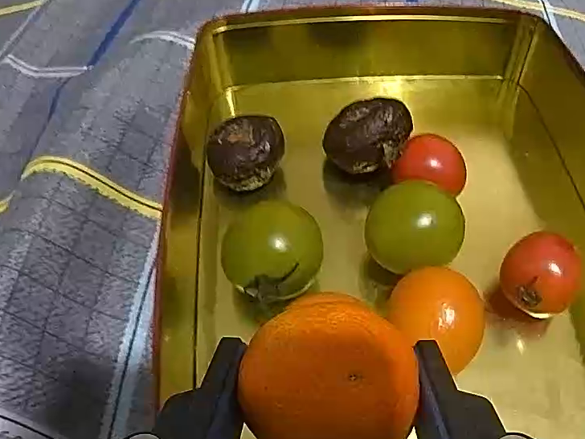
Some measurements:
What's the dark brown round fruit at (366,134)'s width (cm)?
3.9 centimetres
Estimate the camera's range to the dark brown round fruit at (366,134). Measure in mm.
201 millimetres
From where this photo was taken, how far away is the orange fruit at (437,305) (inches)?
6.0 inches
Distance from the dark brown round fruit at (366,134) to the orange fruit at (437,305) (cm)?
8.1 centimetres
